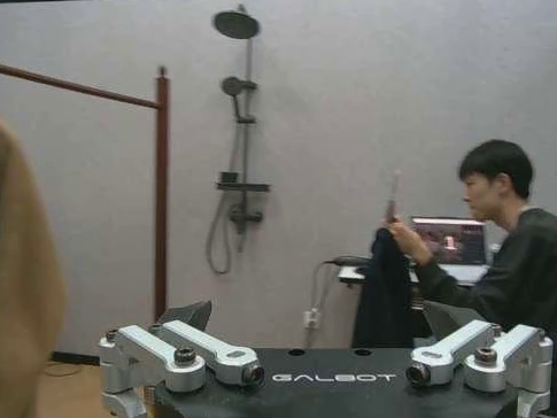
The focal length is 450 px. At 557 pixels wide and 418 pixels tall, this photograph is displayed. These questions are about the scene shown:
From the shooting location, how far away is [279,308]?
8.348 ft

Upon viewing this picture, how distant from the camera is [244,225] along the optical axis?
2.50m

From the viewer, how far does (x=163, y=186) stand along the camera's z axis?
1.72m

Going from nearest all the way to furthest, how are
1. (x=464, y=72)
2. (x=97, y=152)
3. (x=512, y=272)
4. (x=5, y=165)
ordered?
(x=5, y=165) → (x=512, y=272) → (x=464, y=72) → (x=97, y=152)

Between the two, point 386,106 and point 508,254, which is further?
point 386,106

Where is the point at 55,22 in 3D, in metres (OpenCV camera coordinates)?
(-1.363, -1.146, 2.789)

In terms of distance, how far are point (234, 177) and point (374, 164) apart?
2.509 feet

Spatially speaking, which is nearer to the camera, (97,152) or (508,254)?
(508,254)

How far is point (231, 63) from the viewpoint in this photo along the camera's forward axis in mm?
2555

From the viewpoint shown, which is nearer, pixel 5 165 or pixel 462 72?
pixel 5 165

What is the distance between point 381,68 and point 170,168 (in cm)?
131.8

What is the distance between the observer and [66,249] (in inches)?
110.23

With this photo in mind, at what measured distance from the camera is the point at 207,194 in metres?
2.61

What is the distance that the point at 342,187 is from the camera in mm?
2443

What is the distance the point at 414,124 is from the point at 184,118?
1294 millimetres

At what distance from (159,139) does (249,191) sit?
2.802 ft

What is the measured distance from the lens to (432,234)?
2115mm

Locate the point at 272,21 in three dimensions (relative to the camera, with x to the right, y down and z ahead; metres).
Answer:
(-0.030, -1.046, 2.494)

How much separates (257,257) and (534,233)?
1.58 metres

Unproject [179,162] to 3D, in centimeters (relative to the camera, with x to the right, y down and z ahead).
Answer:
(-57.1, -27.2, 264.4)

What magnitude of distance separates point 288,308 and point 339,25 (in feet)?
5.18

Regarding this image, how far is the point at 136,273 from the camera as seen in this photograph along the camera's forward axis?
8.956 ft

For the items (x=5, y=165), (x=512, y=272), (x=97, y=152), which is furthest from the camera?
(x=97, y=152)
